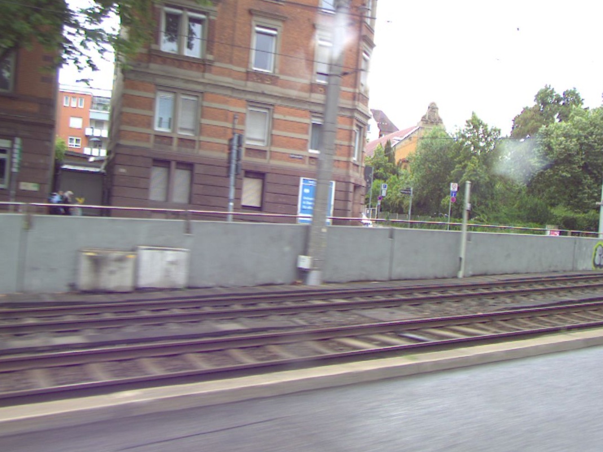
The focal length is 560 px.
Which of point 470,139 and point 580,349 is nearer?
point 580,349

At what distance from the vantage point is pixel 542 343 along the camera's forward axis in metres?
7.62

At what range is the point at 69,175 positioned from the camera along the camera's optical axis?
30982 mm

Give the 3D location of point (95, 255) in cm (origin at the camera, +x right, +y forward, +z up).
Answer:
(-425, 1114, -58)

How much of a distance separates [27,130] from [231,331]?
17827 mm

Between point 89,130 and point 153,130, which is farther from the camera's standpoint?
point 89,130

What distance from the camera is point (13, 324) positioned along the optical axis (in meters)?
7.68

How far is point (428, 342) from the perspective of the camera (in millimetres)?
8111

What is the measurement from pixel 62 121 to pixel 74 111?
7.07 feet

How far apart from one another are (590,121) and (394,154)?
32930 mm

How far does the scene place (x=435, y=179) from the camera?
54.0 meters

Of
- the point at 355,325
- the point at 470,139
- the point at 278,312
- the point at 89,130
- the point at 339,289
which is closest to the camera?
the point at 355,325

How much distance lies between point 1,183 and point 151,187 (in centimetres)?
614

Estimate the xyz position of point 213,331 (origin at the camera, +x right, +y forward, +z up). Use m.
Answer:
(-1.36, 8.46, -1.56)

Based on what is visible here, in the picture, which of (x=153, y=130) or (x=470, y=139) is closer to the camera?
(x=153, y=130)

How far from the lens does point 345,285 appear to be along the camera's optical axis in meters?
13.3

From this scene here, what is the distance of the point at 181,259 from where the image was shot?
40.1 ft

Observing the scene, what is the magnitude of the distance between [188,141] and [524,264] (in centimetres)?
1468

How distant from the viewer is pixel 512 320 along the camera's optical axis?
1094cm

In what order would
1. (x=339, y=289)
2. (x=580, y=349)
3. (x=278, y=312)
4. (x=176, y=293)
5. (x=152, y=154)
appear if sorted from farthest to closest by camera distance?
1. (x=152, y=154)
2. (x=339, y=289)
3. (x=176, y=293)
4. (x=278, y=312)
5. (x=580, y=349)

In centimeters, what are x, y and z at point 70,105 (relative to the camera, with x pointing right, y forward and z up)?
(-3275, 7660, 1645)

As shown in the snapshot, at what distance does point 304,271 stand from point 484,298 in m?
4.29

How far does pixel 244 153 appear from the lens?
85.8ft
